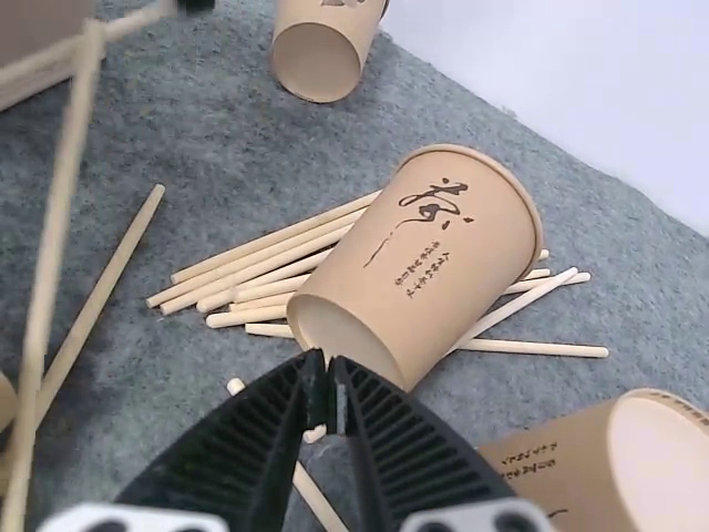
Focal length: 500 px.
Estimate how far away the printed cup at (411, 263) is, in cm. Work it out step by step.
Actual size ≈ 5.8 cm
Opposite edges: (358, 219), (478, 319)
Apparent size = sqrt((478 - 358)^2 + (319 - 219)^2) = 156 px
Distance from the camera = focal length * actual size / apparent size = 500 * 5.8 / 156 = 18.6 cm
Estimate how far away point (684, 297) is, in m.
0.303
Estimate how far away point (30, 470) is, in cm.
14.7
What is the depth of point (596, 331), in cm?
26.2
